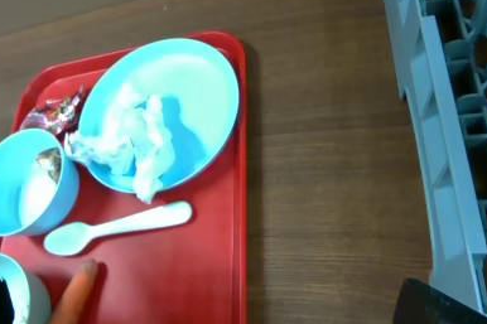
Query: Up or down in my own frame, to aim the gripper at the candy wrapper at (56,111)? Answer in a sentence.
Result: For pointing at the candy wrapper at (56,111), the required vertical shift in the tool frame is down.
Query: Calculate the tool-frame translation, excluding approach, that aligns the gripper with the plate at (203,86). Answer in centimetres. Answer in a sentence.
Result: The alignment correction needed for the plate at (203,86) in the gripper's frame is 0.2 centimetres to the right and 5.0 centimetres down.
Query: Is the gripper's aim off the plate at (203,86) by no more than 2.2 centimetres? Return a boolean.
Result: False
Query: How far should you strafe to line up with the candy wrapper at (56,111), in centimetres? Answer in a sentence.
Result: In the left-right direction, the candy wrapper at (56,111) is displaced from the claw by 17.7 centimetres to the left.
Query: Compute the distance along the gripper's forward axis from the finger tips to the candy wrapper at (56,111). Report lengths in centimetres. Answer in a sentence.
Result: Along the gripper's pointing direction, the candy wrapper at (56,111) lies ahead of the fingertips by 39.7 centimetres.
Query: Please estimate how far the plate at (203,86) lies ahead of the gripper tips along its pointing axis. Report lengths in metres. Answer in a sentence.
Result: Depth-wise, along the approach, the plate at (203,86) lies in front of the fingers by 0.351 metres.
